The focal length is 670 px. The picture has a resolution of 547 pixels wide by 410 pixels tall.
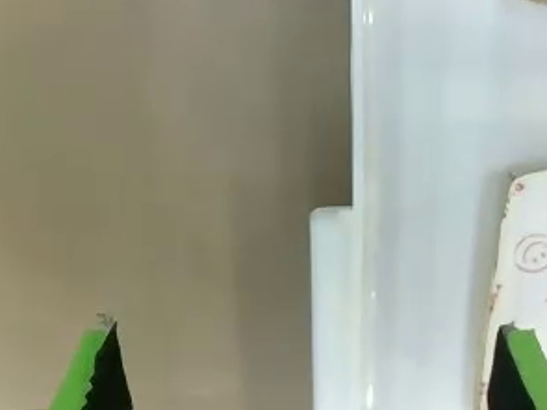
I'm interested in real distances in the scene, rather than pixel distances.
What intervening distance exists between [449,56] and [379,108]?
32 millimetres

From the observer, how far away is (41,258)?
0.286m

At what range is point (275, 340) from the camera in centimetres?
29.2

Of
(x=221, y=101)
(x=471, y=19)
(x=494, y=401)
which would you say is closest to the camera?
(x=494, y=401)

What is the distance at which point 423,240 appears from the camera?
263 millimetres

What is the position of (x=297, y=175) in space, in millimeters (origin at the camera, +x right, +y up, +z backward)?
(9, 12, -263)

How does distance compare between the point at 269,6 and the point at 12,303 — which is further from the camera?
the point at 12,303

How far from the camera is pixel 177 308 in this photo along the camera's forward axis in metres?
0.290

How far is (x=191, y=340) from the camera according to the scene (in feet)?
0.969

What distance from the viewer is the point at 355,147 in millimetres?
234

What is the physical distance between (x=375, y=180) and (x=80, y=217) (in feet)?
0.405

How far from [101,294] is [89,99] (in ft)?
0.287

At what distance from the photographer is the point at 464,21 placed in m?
0.230

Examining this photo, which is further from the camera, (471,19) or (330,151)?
(330,151)

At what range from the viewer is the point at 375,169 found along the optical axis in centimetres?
25.1

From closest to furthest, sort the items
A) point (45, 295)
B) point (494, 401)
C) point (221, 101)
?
point (494, 401)
point (221, 101)
point (45, 295)

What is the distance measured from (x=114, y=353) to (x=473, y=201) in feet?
0.538

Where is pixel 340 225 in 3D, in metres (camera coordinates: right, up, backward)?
(0.024, -0.008, -0.245)

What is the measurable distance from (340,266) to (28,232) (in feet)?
0.446

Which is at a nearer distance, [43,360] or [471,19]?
[471,19]

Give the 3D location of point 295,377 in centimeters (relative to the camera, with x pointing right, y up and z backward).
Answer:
(1.0, -7.8, -29.9)

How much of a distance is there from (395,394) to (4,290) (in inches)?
7.24

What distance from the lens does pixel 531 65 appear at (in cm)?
23.4
